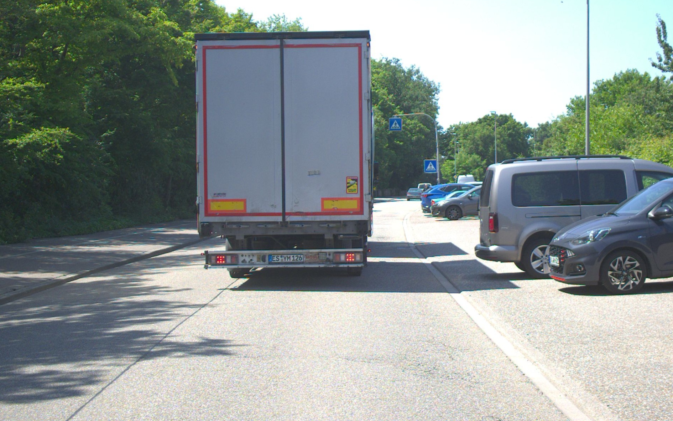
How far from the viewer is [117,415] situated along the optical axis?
8050 mm

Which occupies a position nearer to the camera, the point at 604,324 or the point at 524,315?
the point at 604,324

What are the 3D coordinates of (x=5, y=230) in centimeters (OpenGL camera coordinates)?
(-878, -53, -3237)

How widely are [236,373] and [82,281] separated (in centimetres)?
1179

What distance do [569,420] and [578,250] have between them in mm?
7974

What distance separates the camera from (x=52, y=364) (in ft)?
34.7

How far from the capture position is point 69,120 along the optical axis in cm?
3962

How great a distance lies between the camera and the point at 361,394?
29.3ft

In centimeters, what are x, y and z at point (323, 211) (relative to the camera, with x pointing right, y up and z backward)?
(-18, -1, -1737)

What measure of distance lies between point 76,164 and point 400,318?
91.4 ft

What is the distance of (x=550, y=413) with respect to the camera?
8.29 meters

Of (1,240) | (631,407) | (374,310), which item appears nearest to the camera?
(631,407)

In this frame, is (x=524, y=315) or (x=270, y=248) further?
(x=270, y=248)

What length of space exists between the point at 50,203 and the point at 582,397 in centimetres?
3023

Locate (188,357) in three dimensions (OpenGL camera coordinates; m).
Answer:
(-1.30, -1.28, -10.74)

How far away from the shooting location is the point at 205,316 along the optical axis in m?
14.2

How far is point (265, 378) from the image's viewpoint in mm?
9604

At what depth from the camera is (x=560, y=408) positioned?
8609 millimetres

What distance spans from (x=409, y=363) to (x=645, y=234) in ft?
19.9

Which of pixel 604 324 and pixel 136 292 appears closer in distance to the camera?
pixel 604 324

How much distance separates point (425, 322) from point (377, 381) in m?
4.07

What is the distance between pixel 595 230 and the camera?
15907mm

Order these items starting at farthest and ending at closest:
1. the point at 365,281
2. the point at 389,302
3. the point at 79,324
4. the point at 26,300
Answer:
the point at 365,281 > the point at 26,300 > the point at 389,302 > the point at 79,324
